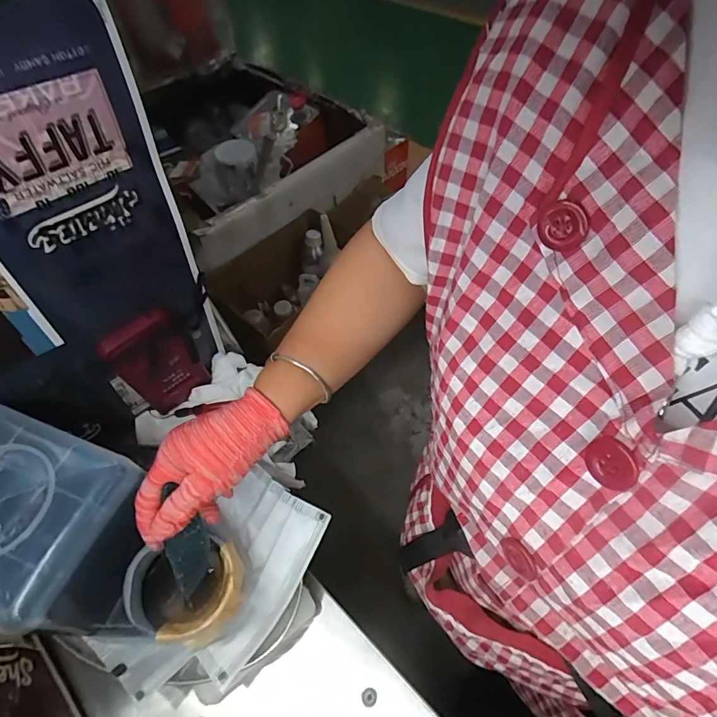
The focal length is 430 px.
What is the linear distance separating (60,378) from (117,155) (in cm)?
22.2

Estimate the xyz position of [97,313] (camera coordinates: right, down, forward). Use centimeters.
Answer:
(-24.9, -4.3, 41.0)

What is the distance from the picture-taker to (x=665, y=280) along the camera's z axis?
0.603 feet

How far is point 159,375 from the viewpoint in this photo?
0.508 metres

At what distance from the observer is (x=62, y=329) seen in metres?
0.397

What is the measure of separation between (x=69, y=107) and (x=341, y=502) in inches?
48.94

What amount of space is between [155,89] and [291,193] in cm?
84.8

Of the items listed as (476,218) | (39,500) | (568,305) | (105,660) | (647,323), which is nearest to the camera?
(647,323)

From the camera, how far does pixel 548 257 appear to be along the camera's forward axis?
0.215 m

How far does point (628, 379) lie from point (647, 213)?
0.236 ft

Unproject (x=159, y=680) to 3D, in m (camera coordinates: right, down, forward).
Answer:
(-0.179, 0.291, 0.388)

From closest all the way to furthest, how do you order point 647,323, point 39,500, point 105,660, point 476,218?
1. point 647,323
2. point 476,218
3. point 39,500
4. point 105,660

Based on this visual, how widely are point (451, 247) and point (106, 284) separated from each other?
31.7 cm

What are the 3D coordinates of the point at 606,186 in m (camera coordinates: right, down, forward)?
(0.113, -0.078, 0.195)

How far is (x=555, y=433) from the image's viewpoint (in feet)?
0.704

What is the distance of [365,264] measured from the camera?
14.75 inches

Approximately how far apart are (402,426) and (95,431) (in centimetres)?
96.7

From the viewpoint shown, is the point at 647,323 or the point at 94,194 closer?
the point at 647,323

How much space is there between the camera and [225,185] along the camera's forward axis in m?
1.221

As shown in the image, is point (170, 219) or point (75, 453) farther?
point (170, 219)

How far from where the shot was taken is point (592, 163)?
0.199 metres

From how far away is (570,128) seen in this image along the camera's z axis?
0.202 metres

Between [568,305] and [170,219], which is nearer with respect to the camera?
[568,305]
